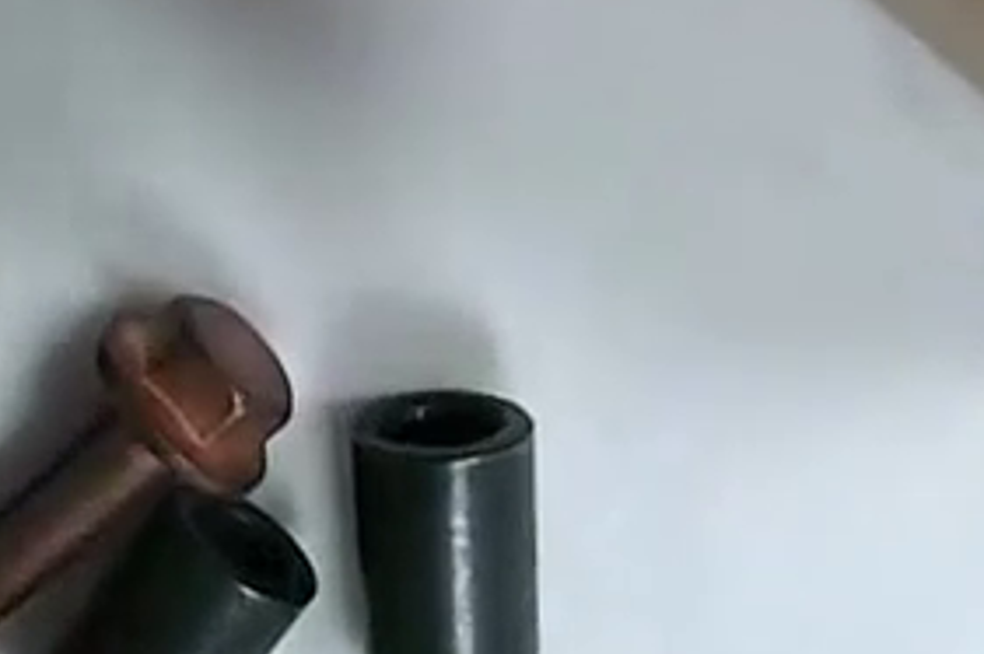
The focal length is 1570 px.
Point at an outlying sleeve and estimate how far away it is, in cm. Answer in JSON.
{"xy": [446, 575], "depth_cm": 14.4}
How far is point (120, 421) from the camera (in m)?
0.143
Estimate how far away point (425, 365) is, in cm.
14.8
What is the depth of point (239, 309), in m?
0.146
